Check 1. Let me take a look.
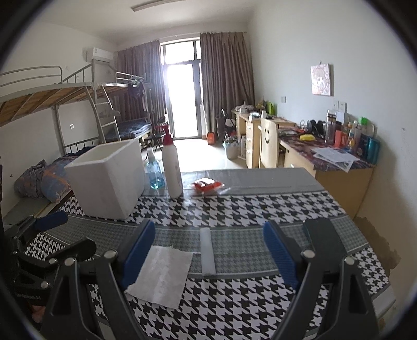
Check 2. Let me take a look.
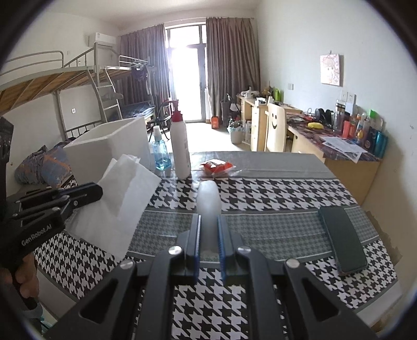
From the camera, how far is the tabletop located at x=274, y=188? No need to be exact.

36 cm

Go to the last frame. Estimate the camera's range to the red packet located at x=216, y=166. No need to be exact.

41 cm

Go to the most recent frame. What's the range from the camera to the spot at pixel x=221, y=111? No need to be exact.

340 cm

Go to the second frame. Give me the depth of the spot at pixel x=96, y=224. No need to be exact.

14 cm

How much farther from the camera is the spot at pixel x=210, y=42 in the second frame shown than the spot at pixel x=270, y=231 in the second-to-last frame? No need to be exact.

251 cm

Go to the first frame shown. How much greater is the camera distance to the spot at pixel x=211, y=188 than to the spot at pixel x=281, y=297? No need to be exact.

26 cm

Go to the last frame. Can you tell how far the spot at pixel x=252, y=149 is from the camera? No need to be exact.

207 cm

